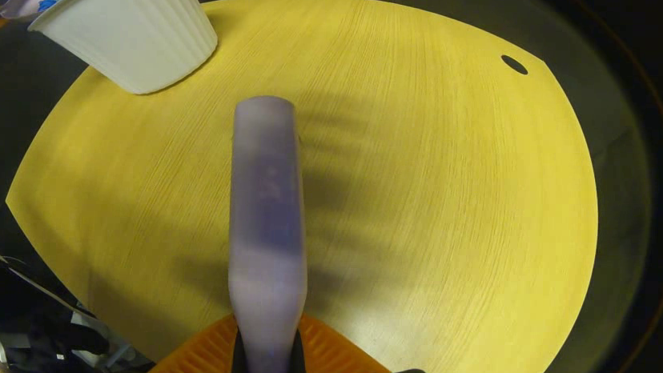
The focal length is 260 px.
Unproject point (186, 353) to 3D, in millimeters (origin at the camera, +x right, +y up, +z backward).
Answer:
(-56, -80, -73)

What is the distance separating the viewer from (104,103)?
0.775ft

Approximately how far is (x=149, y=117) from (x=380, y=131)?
24.4 cm

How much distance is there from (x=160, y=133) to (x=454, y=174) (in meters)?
0.288

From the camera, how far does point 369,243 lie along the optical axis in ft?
0.616

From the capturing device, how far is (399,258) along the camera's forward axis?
0.185 meters

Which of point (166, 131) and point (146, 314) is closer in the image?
point (146, 314)

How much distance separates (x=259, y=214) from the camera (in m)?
0.104

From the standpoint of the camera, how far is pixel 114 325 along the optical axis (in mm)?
143

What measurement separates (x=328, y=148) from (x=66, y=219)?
1.022 feet

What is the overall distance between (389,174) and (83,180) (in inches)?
13.01

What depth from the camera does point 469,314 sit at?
169 mm

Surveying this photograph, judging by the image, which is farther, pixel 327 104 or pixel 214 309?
pixel 327 104

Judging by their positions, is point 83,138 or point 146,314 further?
point 83,138

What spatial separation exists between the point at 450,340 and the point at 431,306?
45 mm

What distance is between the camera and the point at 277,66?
251mm

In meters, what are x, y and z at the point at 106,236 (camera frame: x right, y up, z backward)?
(-0.216, -0.050, -0.174)

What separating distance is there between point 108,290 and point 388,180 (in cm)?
28.6

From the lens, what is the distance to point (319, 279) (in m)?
0.176

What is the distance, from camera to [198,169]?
0.666 feet

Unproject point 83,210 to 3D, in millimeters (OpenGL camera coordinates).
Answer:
(-267, -20, -181)
